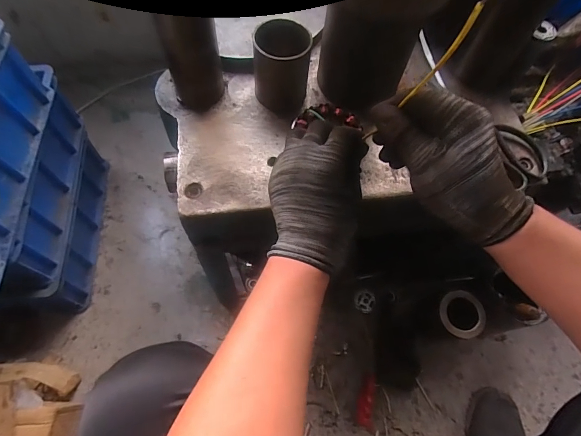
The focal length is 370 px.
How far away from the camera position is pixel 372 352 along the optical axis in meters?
0.768

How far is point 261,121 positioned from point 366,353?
0.546m

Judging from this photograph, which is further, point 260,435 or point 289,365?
point 289,365

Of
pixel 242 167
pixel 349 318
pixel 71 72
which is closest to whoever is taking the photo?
pixel 242 167

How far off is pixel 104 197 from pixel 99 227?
0.083m

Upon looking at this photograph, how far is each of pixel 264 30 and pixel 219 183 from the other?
18.7 centimetres

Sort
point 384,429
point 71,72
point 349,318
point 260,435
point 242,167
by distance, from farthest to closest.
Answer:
point 71,72 > point 349,318 > point 384,429 > point 242,167 > point 260,435

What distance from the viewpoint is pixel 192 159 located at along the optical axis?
0.450 meters

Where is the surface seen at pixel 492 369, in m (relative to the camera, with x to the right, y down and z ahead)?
(0.436, 0.327, 0.791)

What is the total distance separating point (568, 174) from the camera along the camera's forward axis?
1.928 ft

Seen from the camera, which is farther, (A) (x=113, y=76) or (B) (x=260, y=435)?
(A) (x=113, y=76)

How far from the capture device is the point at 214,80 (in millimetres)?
472

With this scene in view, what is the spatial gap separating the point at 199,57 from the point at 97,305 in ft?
2.025

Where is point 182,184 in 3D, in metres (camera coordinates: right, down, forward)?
(-0.128, -0.040, 0.434)

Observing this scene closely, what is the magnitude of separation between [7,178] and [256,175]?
41.0cm

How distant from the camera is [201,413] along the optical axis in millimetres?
260

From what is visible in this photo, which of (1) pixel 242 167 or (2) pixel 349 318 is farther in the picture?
(2) pixel 349 318

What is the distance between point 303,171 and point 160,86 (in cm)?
28.4

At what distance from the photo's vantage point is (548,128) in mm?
613

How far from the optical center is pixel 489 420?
0.693m

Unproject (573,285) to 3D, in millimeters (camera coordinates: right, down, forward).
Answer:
(208, 50, 269)

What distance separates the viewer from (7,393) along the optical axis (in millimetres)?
590

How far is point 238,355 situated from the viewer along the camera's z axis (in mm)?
287
